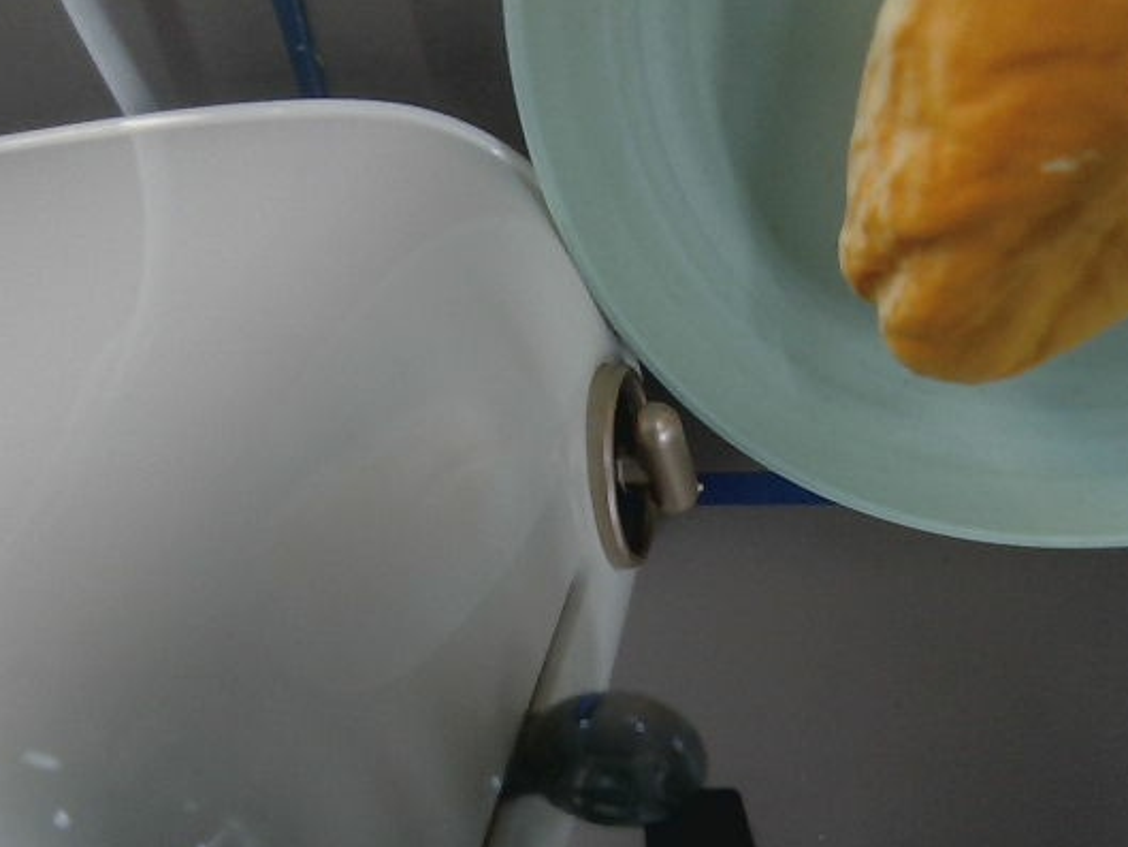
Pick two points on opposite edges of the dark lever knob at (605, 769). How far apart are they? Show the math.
Physical span ≈ 2.0 cm
Edge pixels: (593, 824), (624, 691)
Span in the image = sqrt((624 - 593)^2 + (824 - 691)^2) = 137 px
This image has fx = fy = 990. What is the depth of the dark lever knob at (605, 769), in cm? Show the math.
Distance = focal length * physical span / span in the image = 990 * 2.0 / 137 = 14.5 cm
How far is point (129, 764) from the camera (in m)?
0.09
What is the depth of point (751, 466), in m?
0.23
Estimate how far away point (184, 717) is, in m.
0.10
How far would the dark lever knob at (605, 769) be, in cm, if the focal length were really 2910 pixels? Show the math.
Distance = focal length * physical span / span in the image = 2910 * 2.0 / 137 = 42.5 cm
